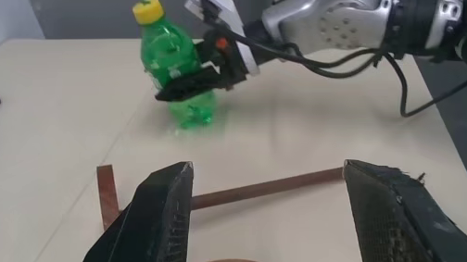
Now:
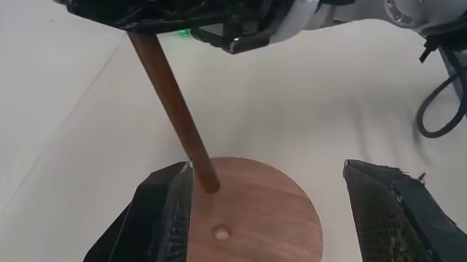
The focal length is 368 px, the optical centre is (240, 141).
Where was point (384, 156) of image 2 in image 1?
hidden
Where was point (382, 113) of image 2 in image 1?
hidden
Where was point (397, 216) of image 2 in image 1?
on the gripper
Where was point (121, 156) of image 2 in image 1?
hidden
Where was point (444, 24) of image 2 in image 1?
moved
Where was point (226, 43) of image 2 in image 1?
moved
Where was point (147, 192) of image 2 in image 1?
on the gripper
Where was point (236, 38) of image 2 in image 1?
moved
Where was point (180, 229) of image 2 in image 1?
on the gripper
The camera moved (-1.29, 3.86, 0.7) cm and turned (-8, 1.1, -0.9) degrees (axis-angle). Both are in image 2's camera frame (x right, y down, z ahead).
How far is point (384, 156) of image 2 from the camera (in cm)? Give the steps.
In image 1: hidden, so can't triangulate
Depth ≈ 32.2 cm
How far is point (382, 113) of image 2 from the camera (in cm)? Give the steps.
In image 1: hidden, so can't triangulate
Depth ≈ 35.8 cm
